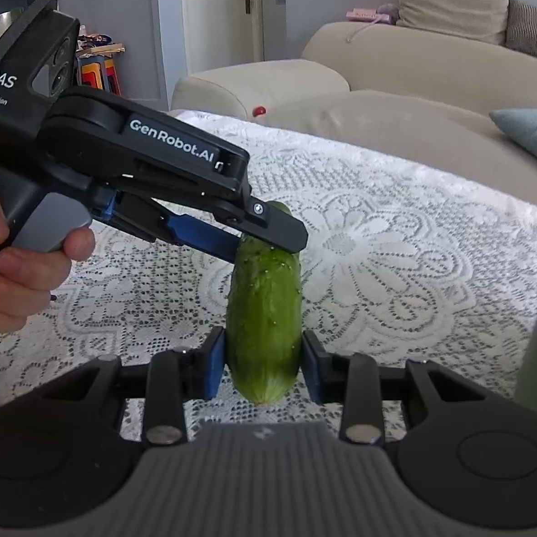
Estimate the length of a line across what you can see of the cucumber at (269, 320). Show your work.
True size ≈ 3.1 cm
Endpoints: (226, 318), (301, 322)
Apparent size = √((301 − 226)² + (322 − 318)²) = 75 px
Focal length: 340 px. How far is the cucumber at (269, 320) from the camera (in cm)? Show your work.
Depth = focal length × true size ÷ apparent size = 340 × 3.1 ÷ 75 = 14.1 cm
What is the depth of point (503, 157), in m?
0.520
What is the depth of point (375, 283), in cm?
26.9
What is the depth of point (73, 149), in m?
0.112
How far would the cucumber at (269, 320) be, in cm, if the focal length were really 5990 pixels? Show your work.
Depth = focal length × true size ÷ apparent size = 5990 × 3.1 ÷ 75 = 247.6 cm
